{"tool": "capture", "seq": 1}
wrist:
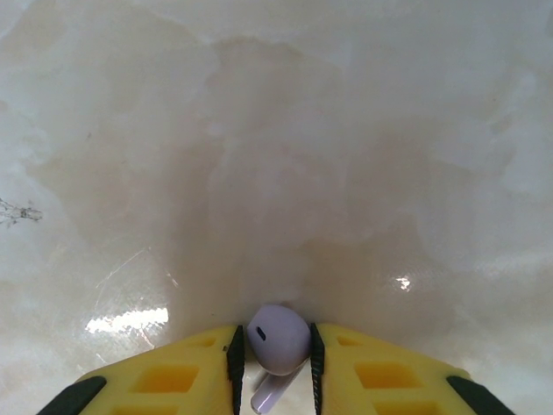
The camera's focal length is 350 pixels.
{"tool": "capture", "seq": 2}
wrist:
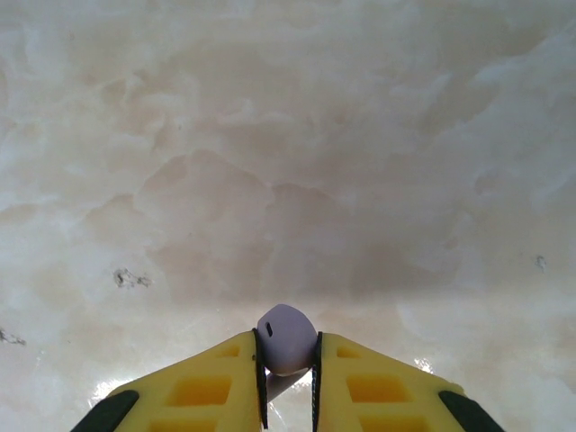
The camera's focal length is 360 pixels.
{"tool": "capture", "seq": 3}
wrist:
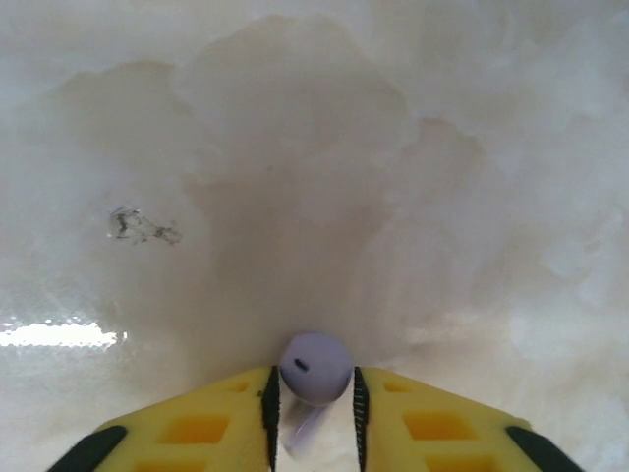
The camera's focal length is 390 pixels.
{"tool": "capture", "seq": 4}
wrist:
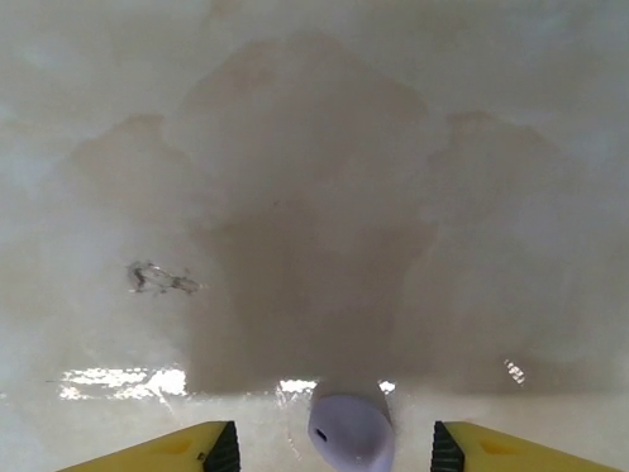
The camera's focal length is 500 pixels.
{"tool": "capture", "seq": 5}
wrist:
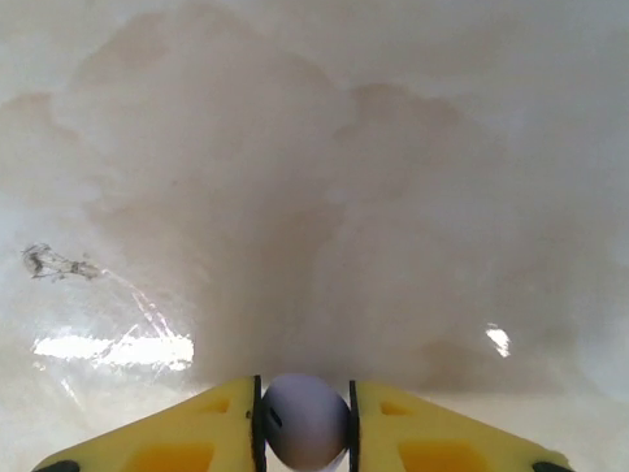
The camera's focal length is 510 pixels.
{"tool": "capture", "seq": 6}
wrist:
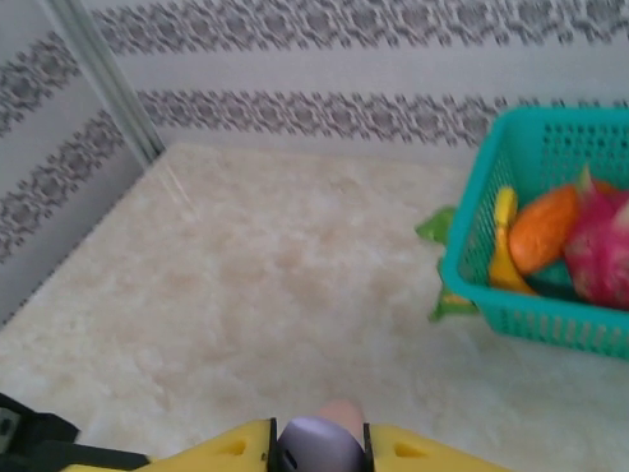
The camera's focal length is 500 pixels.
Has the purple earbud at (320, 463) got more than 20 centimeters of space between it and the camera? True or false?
false
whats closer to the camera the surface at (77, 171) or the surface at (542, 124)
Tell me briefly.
Looks like the surface at (542, 124).
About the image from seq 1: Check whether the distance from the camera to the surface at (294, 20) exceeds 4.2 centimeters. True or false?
true
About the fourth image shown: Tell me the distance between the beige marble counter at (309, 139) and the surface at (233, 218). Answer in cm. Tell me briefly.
Roughly 2.1 centimeters in a straight line.
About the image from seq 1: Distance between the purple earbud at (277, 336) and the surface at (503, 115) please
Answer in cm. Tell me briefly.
They're about 7.5 centimeters apart.
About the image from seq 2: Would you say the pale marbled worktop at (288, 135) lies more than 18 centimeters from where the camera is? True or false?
false
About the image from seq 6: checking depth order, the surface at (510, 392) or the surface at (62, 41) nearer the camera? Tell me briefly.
The surface at (510, 392), it seems.
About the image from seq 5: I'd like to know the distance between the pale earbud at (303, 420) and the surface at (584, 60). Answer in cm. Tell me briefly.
I'd say 7.6 centimeters.
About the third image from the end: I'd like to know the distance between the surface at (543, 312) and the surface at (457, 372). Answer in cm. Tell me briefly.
Around 2.1 centimeters, point to point.
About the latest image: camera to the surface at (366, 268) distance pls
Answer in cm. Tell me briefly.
Close to 58.4 centimeters.
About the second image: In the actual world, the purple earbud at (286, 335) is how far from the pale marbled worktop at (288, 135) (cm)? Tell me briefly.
Around 7.0 centimeters, point to point.
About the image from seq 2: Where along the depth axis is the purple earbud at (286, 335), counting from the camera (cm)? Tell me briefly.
About 8.7 centimeters.
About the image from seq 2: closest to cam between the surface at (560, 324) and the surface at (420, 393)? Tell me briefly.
The surface at (420, 393) is in front.
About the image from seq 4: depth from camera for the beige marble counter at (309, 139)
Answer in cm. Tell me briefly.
Around 9.2 centimeters.
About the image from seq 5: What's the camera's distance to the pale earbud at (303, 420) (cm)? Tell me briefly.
The camera is 8.7 centimeters from the pale earbud at (303, 420).
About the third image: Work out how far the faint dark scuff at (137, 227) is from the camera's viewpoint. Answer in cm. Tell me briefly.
Somewhere near 7.7 centimeters.
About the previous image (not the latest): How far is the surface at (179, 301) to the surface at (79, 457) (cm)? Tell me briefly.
They're about 3.6 centimeters apart.
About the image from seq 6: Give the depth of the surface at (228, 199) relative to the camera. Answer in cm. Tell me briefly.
About 74.7 centimeters.
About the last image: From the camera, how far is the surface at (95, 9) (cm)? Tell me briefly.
Approximately 75.0 centimeters.
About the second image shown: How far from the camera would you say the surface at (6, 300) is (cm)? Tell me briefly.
About 13.3 centimeters.
